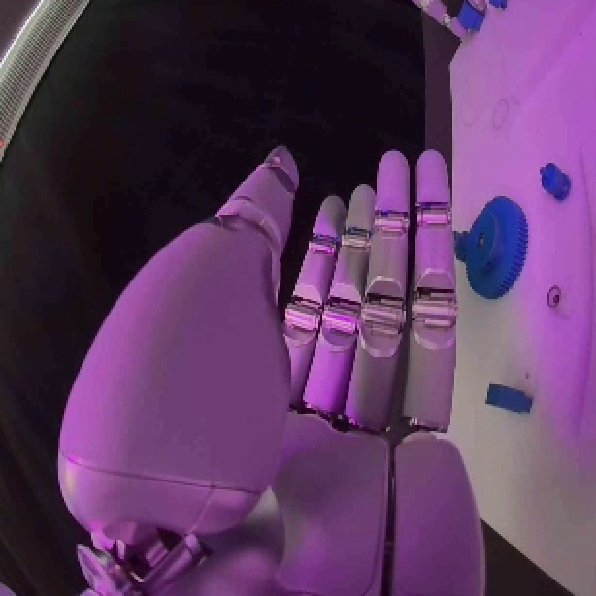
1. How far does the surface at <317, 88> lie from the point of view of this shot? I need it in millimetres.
That's 604 millimetres.
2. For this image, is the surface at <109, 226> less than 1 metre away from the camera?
yes
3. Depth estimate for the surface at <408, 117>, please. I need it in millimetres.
Maybe 601 millimetres.
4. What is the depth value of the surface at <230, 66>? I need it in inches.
Approximately 24.1 inches.
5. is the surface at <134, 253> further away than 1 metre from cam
no
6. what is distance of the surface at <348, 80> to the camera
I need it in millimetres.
That's 607 millimetres.
